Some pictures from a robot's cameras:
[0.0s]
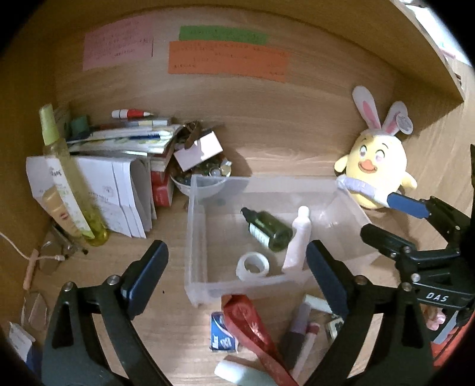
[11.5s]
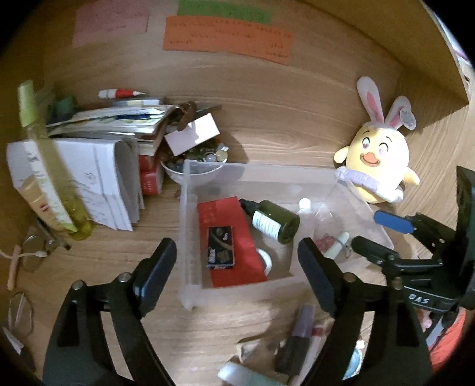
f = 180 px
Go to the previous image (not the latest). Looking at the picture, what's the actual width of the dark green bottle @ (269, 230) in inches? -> Around 1.6 inches.
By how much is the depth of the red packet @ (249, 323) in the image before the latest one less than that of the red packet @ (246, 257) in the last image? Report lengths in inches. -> 2.3 inches.
